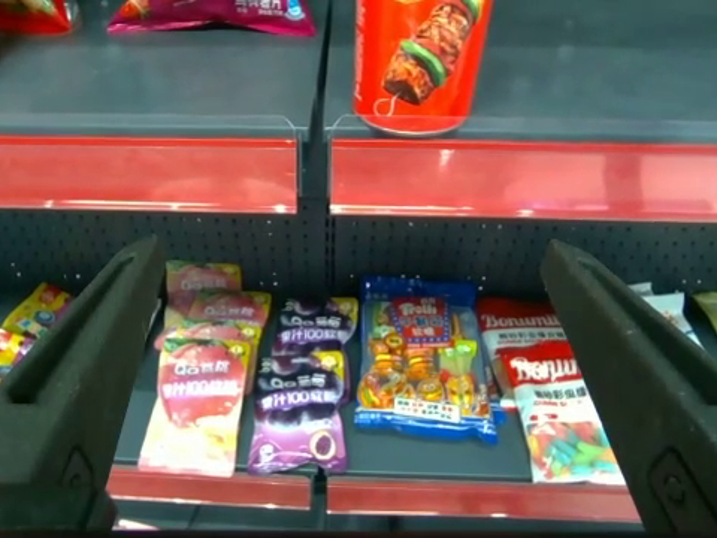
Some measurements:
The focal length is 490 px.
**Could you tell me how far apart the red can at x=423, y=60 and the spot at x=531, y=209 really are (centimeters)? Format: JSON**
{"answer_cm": 9.6}

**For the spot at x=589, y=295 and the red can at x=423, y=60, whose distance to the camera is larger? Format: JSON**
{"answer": "red can at x=423, y=60"}

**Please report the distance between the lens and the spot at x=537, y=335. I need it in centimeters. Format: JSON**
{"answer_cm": 65.6}

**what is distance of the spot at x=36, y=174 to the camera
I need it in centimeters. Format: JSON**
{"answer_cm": 25.7}

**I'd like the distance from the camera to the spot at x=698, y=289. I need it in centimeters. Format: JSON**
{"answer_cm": 77.3}

